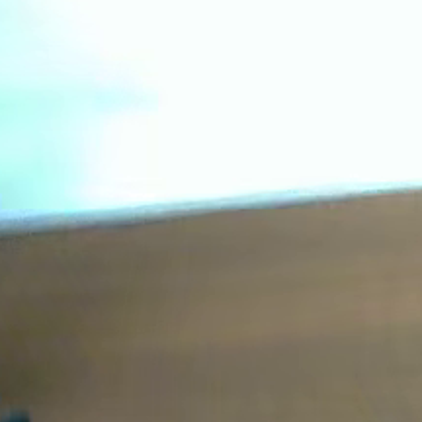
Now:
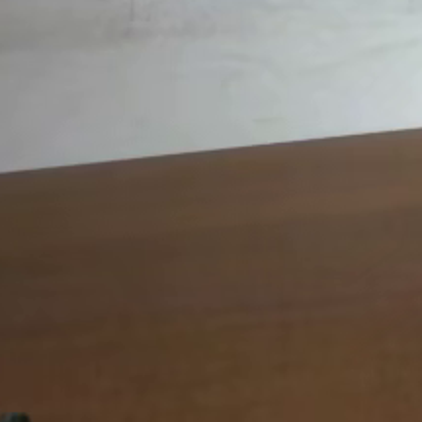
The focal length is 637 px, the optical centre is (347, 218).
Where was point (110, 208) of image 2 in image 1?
[141, 300]
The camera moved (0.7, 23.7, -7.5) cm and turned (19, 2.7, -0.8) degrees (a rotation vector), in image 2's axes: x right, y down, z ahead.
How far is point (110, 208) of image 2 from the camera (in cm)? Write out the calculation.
Match in image 1: (141, 300)
Lens distortion: small
Corrected for the turn = (141, 300) rotated by (-19, -2.7, 0.8) degrees = (80, 533)
Disparity in y = 533 - 208 = 325 px
Pixels from centre = 533 - 218 = 315 px
Depth = (focal length · move down - pixels from centre · move ahead) / disparity = (637 · 23.7 - 315 · (-7.5)) / 325 = (15096.9 - (-2362.5)) / 325 = 17459.4 / 325 = 53.7 cm
